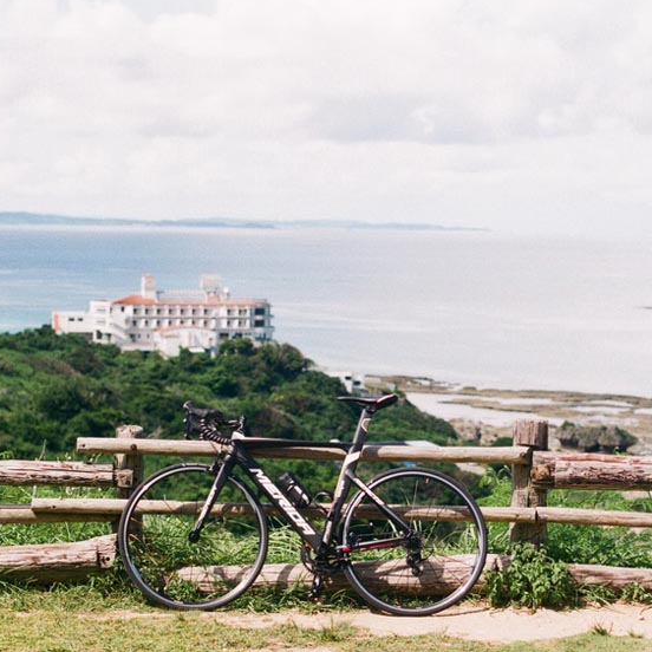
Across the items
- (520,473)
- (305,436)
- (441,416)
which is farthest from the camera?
(441,416)

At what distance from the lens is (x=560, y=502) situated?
893cm

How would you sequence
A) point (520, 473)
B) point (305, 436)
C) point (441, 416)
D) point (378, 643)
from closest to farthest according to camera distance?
point (378, 643), point (520, 473), point (305, 436), point (441, 416)

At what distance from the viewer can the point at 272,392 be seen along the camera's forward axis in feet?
217

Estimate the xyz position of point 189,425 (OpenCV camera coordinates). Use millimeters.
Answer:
(-872, 638, 7327)

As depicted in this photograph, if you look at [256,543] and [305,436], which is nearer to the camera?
[256,543]

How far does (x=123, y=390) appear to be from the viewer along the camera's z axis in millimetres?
57201

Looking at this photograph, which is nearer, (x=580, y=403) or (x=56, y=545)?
(x=56, y=545)

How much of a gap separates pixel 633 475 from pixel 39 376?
58.9m

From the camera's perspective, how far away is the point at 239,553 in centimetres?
761

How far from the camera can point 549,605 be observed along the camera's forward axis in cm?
736

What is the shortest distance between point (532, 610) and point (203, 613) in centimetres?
208

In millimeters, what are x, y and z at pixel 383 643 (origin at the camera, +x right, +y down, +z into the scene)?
(322, 1783, 6429)

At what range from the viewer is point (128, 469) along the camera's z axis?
7.49 metres

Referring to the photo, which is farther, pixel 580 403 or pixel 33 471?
pixel 580 403

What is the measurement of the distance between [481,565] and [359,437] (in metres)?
1.12

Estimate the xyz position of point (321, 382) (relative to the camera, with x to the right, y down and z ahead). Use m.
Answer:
(-0.25, 3.39, 69.38)

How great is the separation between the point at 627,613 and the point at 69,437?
33.9 m

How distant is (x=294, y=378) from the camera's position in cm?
7291

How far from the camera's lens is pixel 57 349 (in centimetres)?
7608

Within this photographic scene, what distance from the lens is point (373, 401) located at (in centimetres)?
724

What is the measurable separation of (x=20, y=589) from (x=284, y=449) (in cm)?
188

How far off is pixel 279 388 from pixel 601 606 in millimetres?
60687
